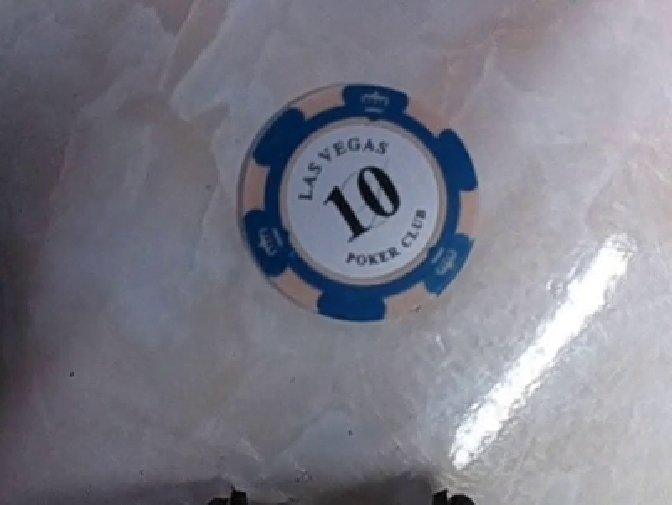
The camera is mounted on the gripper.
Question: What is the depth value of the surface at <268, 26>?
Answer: approximately 10.0 centimeters

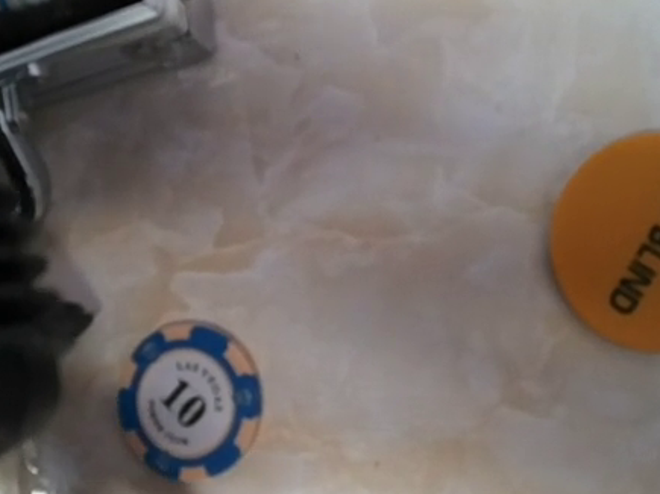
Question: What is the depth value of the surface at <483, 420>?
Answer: approximately 17.3 centimeters

